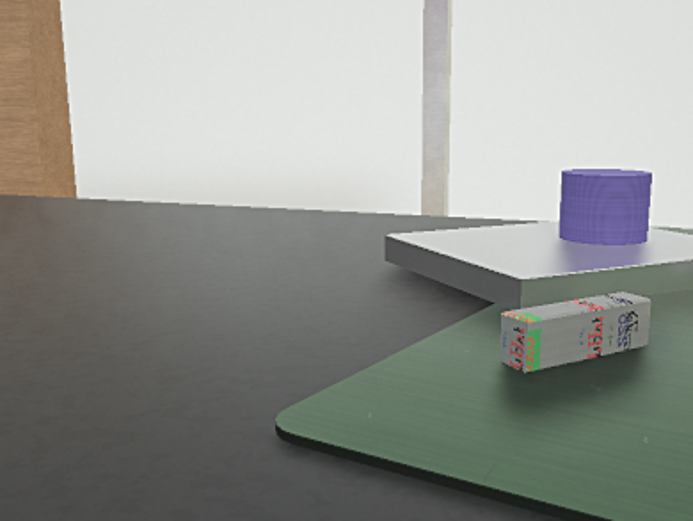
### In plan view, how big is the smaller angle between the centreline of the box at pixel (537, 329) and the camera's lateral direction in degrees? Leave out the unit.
28

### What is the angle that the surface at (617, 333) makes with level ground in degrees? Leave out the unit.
90

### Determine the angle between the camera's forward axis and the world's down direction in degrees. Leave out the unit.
79

